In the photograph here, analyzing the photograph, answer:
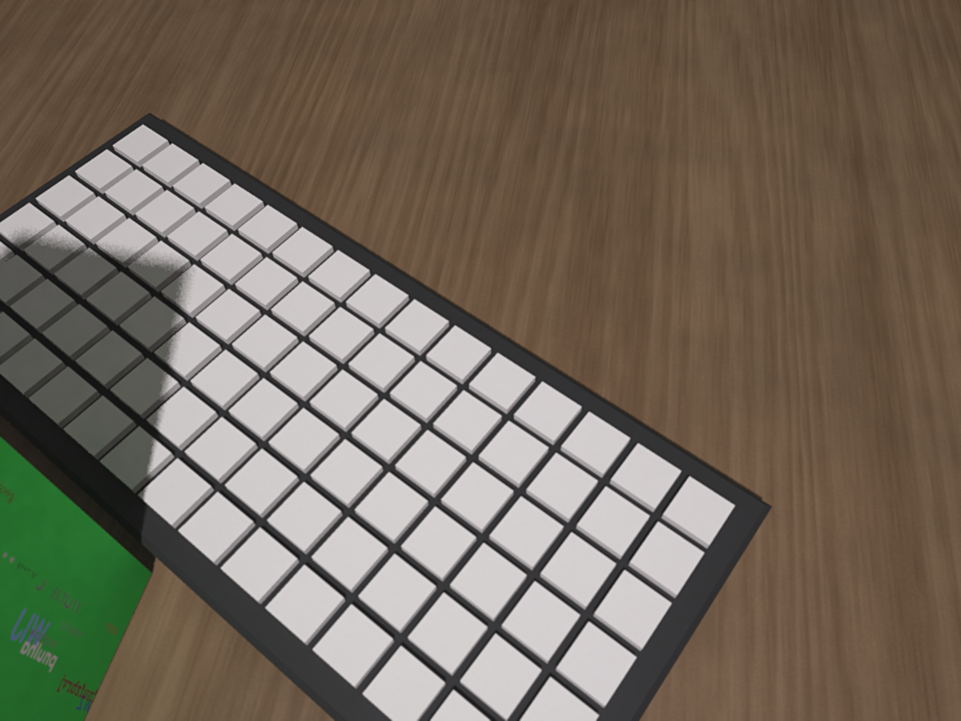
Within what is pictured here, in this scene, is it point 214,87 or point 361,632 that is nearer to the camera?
point 361,632

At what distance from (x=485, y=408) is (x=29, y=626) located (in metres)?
0.142

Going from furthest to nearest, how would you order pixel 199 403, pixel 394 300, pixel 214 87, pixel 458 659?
pixel 214 87 > pixel 394 300 > pixel 199 403 > pixel 458 659

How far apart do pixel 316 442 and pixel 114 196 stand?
0.471 ft

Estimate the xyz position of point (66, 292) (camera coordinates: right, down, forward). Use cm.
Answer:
(-15.4, -2.5, 29.9)

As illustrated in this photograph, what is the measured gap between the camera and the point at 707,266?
321 mm

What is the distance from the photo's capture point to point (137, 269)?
0.986ft

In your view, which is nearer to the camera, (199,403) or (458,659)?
(458,659)

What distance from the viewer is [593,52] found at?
0.394m

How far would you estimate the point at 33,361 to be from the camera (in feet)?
0.915

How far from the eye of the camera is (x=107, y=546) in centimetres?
22.7

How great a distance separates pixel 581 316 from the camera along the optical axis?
0.309 meters

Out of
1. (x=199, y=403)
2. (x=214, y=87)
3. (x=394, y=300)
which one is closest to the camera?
(x=199, y=403)

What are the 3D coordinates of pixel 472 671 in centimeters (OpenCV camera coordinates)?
(-0.2, 8.6, 22.3)

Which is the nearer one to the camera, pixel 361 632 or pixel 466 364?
pixel 361 632

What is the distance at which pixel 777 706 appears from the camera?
233 millimetres

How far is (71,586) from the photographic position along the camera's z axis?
21.3 centimetres

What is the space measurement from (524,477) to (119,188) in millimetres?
203

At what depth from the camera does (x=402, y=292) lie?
29.4cm

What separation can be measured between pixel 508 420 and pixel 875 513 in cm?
12.5

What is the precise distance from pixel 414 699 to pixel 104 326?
0.558 feet

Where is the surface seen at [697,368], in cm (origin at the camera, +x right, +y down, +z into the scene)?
(8.0, 0.3, 29.6)

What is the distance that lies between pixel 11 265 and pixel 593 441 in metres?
0.225
